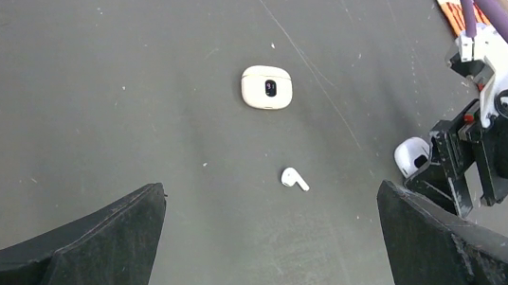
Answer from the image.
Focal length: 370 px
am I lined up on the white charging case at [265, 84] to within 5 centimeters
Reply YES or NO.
NO

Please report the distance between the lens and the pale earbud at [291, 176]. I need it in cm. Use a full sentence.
The z-distance from the camera to the pale earbud at [291, 176] is 37.4 centimeters.

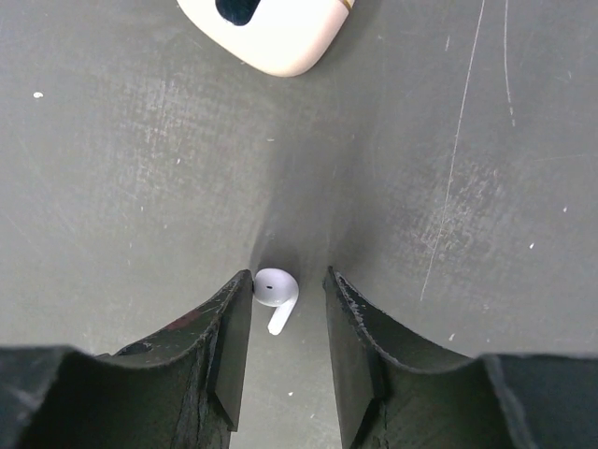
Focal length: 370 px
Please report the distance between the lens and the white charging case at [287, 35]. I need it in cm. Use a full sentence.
The z-distance from the camera to the white charging case at [287, 35] is 10.6 centimeters.

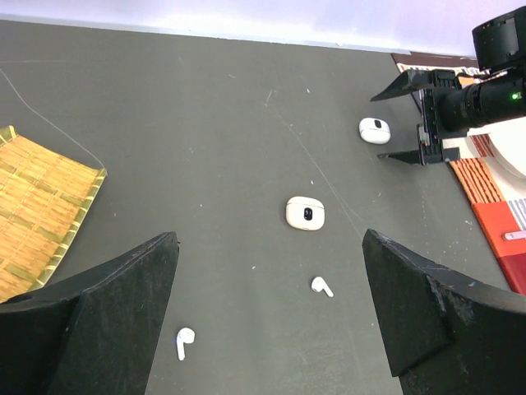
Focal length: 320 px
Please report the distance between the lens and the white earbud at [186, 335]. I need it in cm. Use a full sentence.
The z-distance from the camera to the white earbud at [186, 335] is 34.6 centimeters.

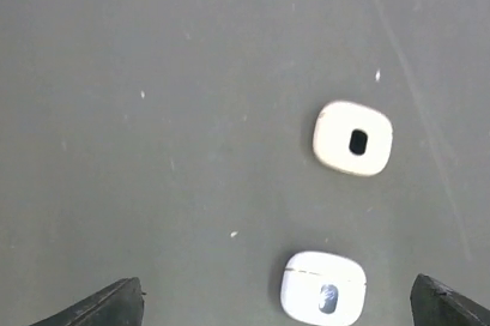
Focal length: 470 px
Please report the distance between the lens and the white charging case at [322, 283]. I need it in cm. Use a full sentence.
The z-distance from the camera to the white charging case at [322, 283] is 28.9 centimeters.

